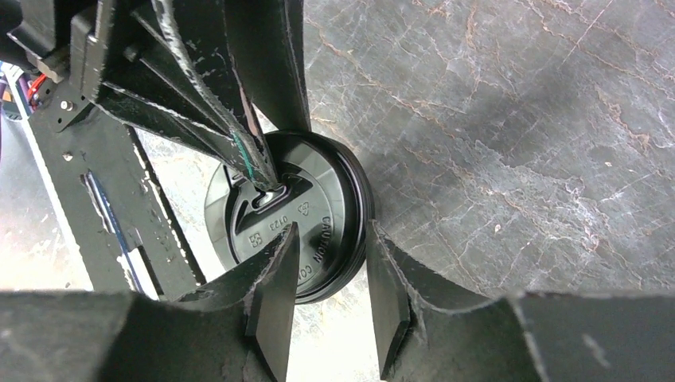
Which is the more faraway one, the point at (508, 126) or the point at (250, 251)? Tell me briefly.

The point at (508, 126), I'd say.

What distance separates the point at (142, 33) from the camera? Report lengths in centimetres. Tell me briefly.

Depth: 10.7 cm.

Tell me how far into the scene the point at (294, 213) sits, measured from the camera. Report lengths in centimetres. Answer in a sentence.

It's 16.5 cm away.

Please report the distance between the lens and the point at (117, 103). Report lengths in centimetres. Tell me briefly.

13.6 cm or so.

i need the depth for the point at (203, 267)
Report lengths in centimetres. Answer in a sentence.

I'd estimate 30.4 cm.

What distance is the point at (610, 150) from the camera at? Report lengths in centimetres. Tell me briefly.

About 20.9 cm from the camera.

